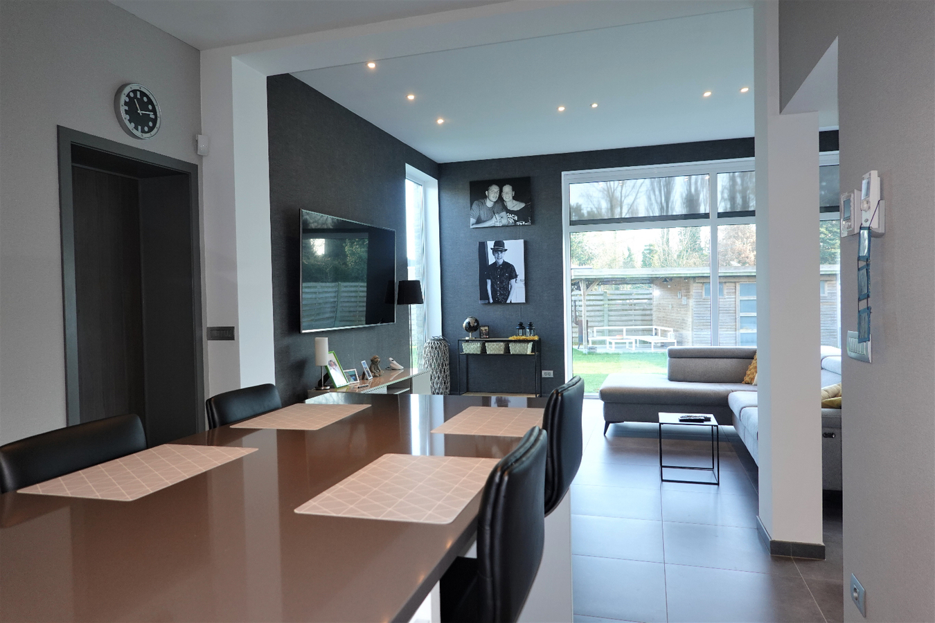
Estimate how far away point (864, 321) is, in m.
1.830
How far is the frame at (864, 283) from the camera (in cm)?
178.6
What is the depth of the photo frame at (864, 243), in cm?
182.3
